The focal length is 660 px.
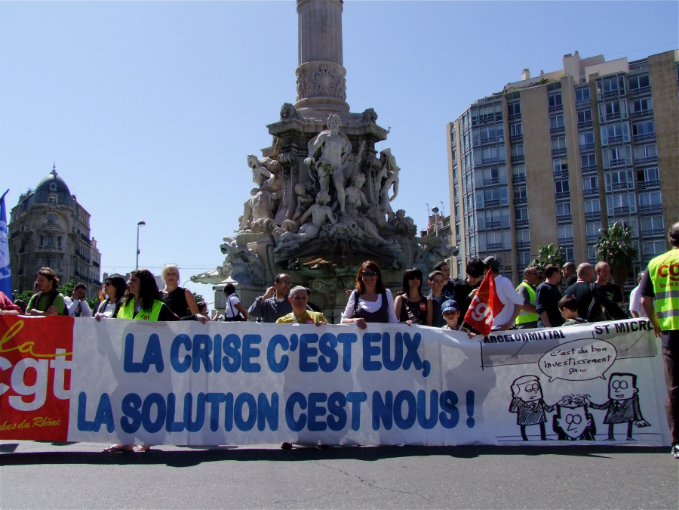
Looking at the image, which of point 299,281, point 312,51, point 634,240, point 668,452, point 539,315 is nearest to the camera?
point 668,452

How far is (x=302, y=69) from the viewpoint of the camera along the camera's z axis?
1795 cm

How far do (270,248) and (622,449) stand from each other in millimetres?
10733

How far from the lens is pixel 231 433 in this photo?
19.8 ft

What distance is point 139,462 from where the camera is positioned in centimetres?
548

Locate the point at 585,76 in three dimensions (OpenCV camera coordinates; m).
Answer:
(23.59, -17.05, 63.03)

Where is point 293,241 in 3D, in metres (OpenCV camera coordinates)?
(-1.05, -0.31, 15.13)

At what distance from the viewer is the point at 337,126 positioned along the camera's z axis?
51.8 feet

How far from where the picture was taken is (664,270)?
536 centimetres

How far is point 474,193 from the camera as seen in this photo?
63875 mm

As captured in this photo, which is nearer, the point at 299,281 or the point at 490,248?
the point at 299,281

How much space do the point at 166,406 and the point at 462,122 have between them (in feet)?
210

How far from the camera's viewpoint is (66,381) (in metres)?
6.24

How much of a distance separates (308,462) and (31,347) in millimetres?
2989

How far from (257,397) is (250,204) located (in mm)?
10998

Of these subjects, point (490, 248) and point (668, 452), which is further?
point (490, 248)

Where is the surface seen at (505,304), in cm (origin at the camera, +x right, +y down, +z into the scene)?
(168, 50, 666)

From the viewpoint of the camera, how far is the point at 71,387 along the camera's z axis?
20.4 ft

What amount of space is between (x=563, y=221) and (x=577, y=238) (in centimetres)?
212

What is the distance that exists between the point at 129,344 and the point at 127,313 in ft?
1.26

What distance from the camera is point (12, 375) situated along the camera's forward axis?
6.27m

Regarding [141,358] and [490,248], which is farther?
[490,248]

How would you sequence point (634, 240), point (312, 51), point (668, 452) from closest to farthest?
point (668, 452) < point (312, 51) < point (634, 240)
